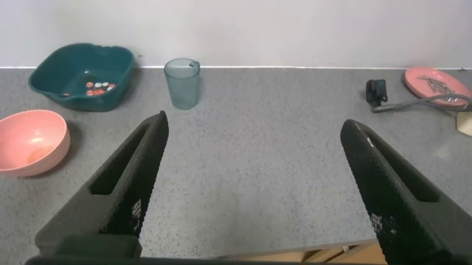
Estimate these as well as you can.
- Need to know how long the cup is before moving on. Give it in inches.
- around 5.0 inches
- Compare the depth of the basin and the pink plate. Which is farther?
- the pink plate
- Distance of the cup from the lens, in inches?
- around 22.0 inches
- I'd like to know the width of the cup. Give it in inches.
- around 3.0 inches
